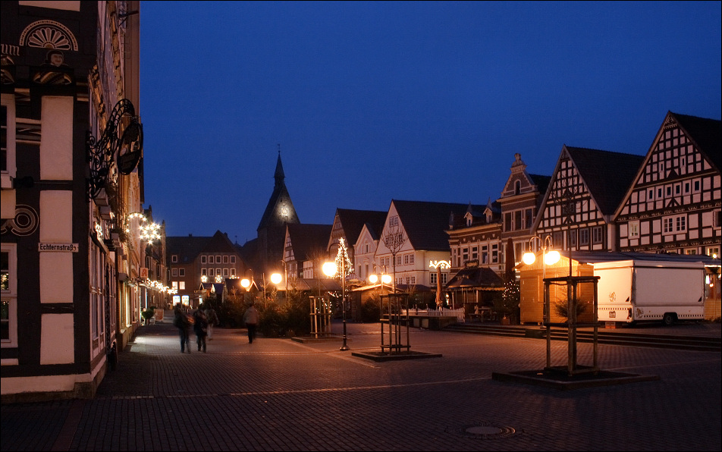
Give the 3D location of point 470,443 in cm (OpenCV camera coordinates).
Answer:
(136, 270, 916)

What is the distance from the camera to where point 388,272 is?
77938mm

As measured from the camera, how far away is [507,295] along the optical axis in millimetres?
36594

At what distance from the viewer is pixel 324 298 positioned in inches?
1206

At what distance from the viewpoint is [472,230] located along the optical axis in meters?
66.1

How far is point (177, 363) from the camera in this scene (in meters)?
20.3

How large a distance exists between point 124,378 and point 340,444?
858 cm

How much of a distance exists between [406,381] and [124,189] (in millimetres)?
16863

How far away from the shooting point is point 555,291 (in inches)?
1296

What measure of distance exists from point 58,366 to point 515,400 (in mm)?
7854

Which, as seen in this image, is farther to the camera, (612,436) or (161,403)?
(161,403)

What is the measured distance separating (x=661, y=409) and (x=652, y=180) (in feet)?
125

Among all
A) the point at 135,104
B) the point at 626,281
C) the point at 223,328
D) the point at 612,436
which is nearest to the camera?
the point at 612,436

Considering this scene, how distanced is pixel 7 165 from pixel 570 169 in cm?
4575

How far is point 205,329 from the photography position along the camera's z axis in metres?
24.8

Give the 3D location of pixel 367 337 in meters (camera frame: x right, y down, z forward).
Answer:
(0.29, 4.92, 32.62)

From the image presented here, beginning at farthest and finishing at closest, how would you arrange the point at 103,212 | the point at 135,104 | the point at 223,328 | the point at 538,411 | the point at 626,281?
the point at 223,328 → the point at 135,104 → the point at 626,281 → the point at 103,212 → the point at 538,411

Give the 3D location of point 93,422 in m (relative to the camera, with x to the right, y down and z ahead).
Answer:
(-3.93, 2.88, 10.84)

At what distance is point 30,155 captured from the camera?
12.9 metres

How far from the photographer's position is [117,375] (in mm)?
16781

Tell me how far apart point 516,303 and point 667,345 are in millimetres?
12425

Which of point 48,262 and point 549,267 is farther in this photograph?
point 549,267

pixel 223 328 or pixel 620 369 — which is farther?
pixel 223 328
